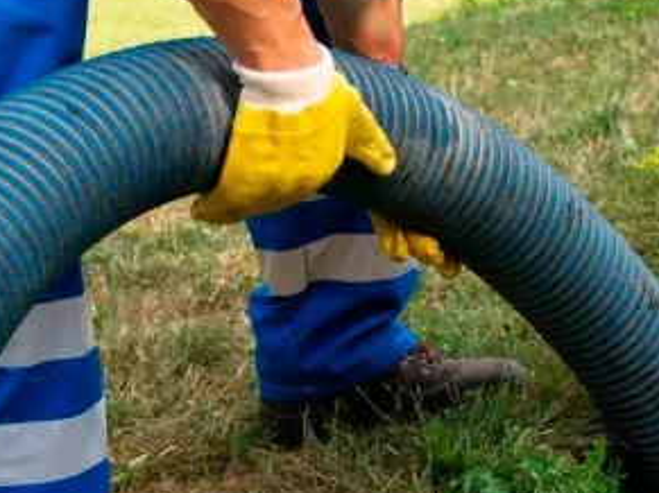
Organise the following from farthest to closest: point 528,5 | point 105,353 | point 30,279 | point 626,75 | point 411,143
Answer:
point 528,5, point 626,75, point 105,353, point 411,143, point 30,279

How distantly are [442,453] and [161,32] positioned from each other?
26.2ft

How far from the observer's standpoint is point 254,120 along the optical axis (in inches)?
73.5

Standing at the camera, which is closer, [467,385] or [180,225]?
[467,385]

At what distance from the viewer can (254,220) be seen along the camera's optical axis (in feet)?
8.46

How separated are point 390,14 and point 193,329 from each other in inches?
38.8

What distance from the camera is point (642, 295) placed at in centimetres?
229

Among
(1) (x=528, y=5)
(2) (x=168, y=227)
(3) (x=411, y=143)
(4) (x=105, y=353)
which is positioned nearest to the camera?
(3) (x=411, y=143)

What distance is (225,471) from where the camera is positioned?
257 cm

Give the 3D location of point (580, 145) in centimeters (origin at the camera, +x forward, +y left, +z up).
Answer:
(421, -67, 27)

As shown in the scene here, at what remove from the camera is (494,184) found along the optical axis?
6.97 feet

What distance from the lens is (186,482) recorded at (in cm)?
254

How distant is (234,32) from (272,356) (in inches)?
34.0

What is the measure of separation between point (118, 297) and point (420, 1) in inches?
311

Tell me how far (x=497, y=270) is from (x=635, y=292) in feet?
0.74

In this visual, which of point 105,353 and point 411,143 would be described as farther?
point 105,353

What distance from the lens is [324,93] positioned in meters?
1.86

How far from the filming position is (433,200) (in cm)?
209

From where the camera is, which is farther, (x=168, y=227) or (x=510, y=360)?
(x=168, y=227)

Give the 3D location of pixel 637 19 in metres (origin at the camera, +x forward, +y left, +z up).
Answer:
(6.64, -1.31, 0.97)

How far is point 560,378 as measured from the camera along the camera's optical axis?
2671mm

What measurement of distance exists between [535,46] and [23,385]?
4605 millimetres

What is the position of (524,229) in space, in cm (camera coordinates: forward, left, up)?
(215, -27, 2)
